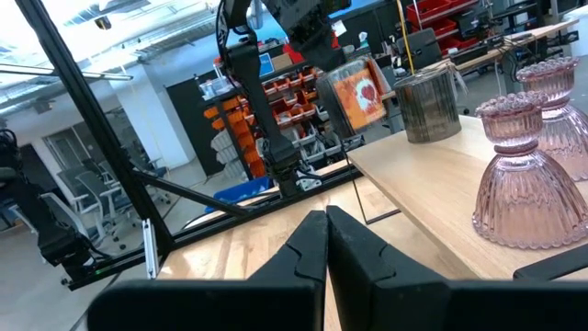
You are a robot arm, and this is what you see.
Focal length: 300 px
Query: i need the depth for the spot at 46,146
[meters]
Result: about 4.321 meters
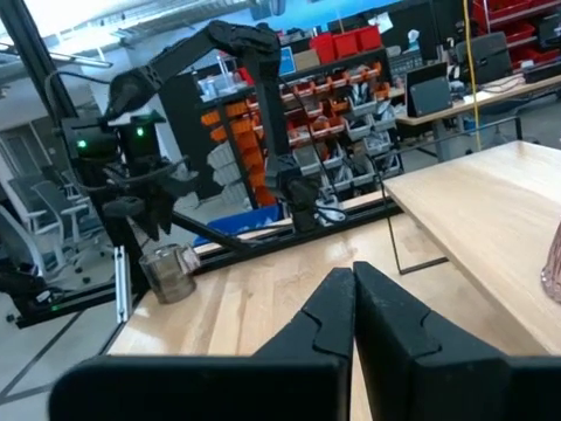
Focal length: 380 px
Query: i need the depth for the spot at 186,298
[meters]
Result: about 0.725 meters
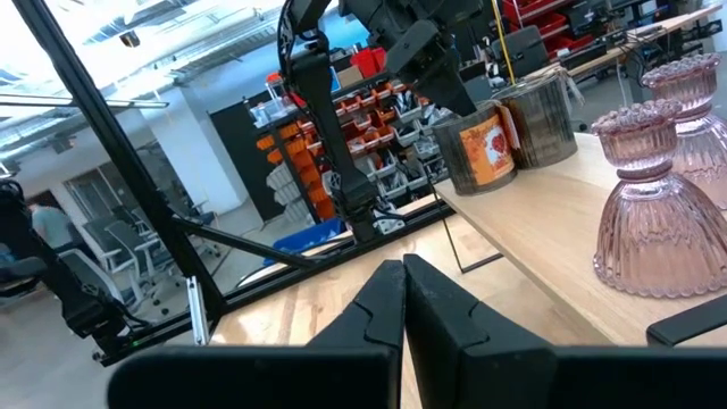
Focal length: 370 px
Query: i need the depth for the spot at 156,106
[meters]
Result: about 4.550 meters
